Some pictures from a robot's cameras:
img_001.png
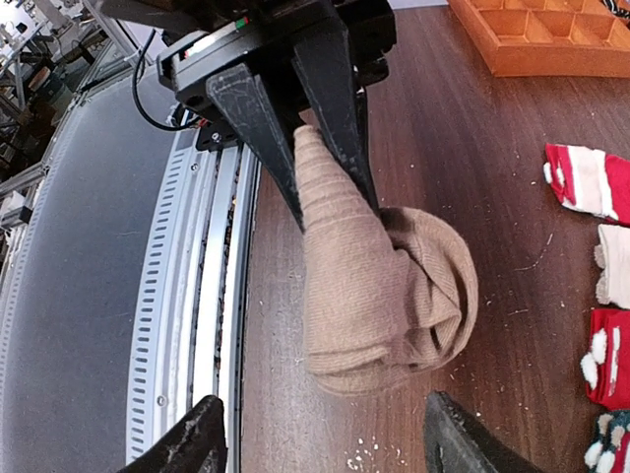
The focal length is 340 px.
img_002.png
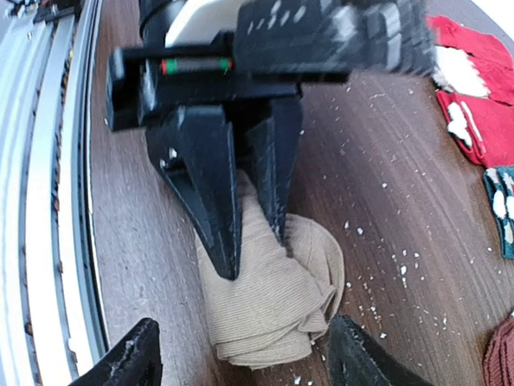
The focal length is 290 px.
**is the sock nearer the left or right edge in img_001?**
right

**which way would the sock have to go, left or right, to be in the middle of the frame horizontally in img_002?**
left

